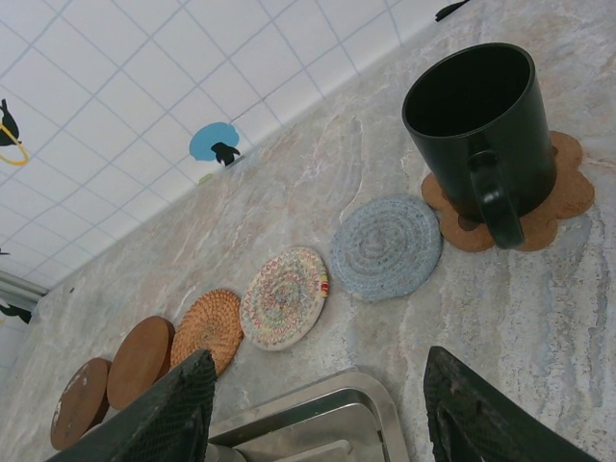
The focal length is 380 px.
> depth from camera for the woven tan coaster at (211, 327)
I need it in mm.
The depth is 408 millimetres.
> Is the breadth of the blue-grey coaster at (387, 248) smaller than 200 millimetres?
Yep.
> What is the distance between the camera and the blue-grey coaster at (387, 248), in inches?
It's roughly 12.8 inches from the lens.
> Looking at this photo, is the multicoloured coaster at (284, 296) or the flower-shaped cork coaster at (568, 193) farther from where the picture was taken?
The more distant is the multicoloured coaster.
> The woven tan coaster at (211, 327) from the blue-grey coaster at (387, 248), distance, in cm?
Roughly 21.3 centimetres.
